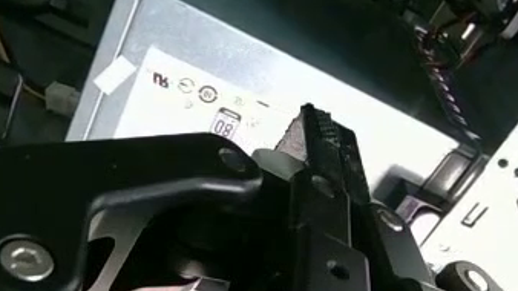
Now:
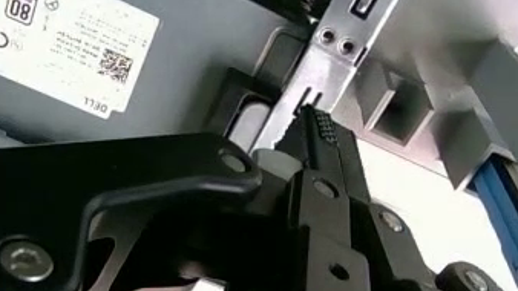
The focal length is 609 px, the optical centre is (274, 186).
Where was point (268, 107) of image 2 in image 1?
[439, 217]
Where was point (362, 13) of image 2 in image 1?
out of view
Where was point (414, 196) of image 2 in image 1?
[493, 250]
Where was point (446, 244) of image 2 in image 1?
out of view
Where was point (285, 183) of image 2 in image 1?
on the gripper
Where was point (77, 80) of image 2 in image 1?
hidden
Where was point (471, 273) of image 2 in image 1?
on the gripper
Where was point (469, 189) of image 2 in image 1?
out of view
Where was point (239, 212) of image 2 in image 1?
on the gripper
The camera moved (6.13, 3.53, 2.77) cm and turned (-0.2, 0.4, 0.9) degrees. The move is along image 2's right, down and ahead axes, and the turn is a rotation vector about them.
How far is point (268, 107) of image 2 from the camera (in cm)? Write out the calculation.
Same point in image 1: (439, 217)
Lens distortion: small
With the camera's turn undone = (439, 217) rotated by (0.2, -0.4, -0.9) degrees = (435, 212)
Parallax in x = 435 − 268 = 167 px
Pixels from centre = 435 − 274 = 161 px
Depth = (focal length × move right − pixels from centre × move ahead) / parallax = (609 × 6.13 − 161 × 2.77) / 167 = (3733.17 − 445.97) / 167 = 3287.2 / 167 = 19.7 cm
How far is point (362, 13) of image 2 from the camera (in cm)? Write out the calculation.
Same point in image 1: out of view, so can't triangulate
Depth by eye ≈ 17.9 cm
